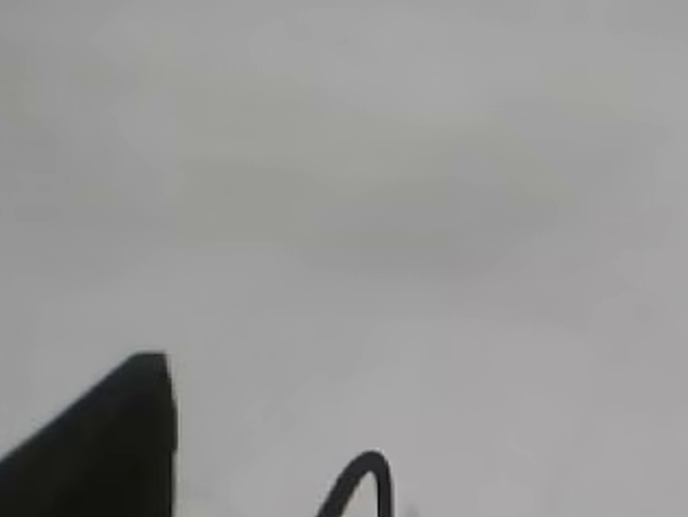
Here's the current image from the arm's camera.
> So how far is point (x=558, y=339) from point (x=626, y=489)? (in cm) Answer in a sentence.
The Euclidean distance from point (x=558, y=339) to point (x=626, y=489) measures 4.7 cm.
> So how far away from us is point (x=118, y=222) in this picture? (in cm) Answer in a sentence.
Measured from the camera, point (x=118, y=222) is 36.5 cm away.
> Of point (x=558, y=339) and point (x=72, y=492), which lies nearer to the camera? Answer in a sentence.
Point (x=558, y=339) and point (x=72, y=492) differ in depth, and the closer of them is point (x=72, y=492).
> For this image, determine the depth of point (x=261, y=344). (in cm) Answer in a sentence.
Relative to the camera, point (x=261, y=344) sits at a depth of 34.5 cm.
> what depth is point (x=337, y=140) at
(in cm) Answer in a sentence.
The range from the camera to point (x=337, y=140) is 36.6 cm.
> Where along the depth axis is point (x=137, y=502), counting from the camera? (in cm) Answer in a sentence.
The camera is separated from point (x=137, y=502) by 11.4 cm.
